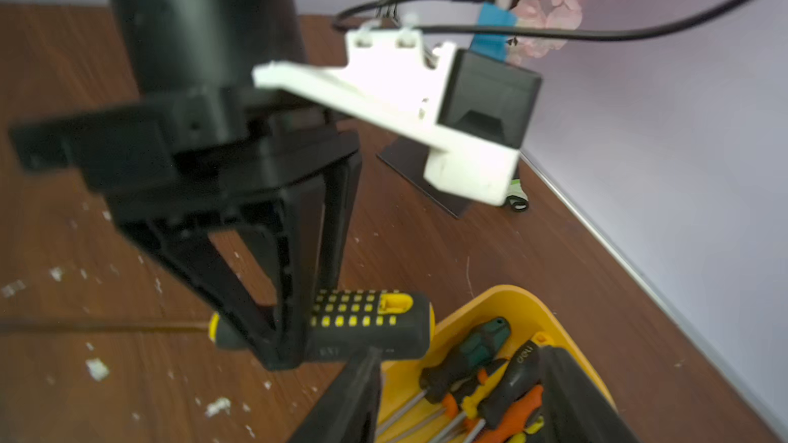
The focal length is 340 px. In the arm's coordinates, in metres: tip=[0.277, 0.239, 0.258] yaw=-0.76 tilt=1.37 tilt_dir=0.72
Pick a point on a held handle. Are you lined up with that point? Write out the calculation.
Held handle: at (366, 321)
Where the gripper would land if it went straight down: below the picture
Gap right in the picture ~ -0.017 m
Gap up in the picture ~ 0.034 m
Picture right, in the arm's axes = (cos(yaw), sin(yaw)) = (cos(-0.76), sin(-0.76)) = (0.725, -0.689)
Picture up, in the arm's axes = (-sin(yaw), cos(yaw)) = (0.689, 0.725)
Move = gap right * picture right + gap up * picture up = -0.017 * (0.725, -0.689) + 0.034 * (0.689, 0.725) = (0.011, 0.036) m
Target = tip + move = (0.277, 0.239) + (0.011, 0.036) = (0.288, 0.275) m
Length of the move = sqrt(0.011**2 + 0.036**2) = 0.038 m
Lined up (within 0.02 m)? 0.038 >= 0.02, so no
